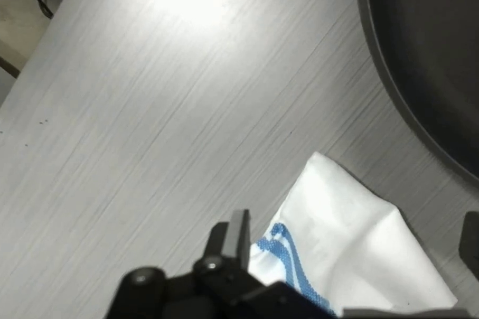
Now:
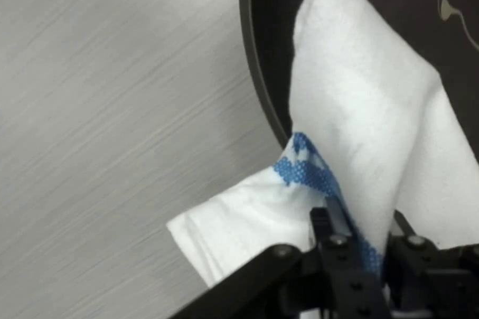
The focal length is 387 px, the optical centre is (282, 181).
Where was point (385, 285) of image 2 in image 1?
on the gripper
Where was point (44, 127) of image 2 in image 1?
[182, 213]
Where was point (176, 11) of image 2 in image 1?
[284, 71]
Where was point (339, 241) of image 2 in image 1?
on the gripper
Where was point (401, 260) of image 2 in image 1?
on the gripper
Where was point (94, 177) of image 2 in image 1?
hidden
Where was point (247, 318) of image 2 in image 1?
on the gripper
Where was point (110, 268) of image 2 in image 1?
out of view
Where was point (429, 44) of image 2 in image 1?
out of view
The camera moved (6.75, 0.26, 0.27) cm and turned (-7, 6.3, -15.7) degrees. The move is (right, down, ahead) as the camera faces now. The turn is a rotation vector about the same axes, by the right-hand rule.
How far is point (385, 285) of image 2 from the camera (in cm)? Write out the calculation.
In image 1: it moves with the camera, so can't triangulate
Depth by eye ≈ 13.7 cm
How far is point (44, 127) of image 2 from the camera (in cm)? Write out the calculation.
In image 1: (182, 213)
Lens distortion: small
With the camera's turn undone = (182, 213) rotated by (7, -6.3, 15.7) degrees = (137, 131)
Parallax in x = 137 - 44 = 93 px
Pixels from centre = 137 - 282 = -145 px
Depth = (focal length × move right - pixels from centre × move ahead) / parallax = (387 × 6.75 - (-145) × 0.27) / 93 = (2612.25 - (-39.15)) / 93 = 2651.4 / 93 = 28.5 cm
